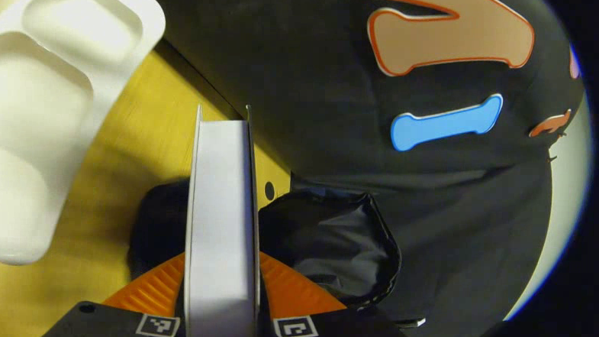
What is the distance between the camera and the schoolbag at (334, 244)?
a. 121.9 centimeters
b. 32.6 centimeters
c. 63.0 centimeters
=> b. 32.6 centimeters
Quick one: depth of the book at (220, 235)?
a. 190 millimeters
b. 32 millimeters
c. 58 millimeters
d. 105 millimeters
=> d. 105 millimeters
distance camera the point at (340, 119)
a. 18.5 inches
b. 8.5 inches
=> a. 18.5 inches
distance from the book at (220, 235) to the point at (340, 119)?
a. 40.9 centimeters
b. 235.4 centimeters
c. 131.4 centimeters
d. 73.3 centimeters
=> a. 40.9 centimeters
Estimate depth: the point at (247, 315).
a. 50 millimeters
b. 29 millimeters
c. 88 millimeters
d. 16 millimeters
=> c. 88 millimeters
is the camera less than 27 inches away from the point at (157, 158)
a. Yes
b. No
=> a. Yes
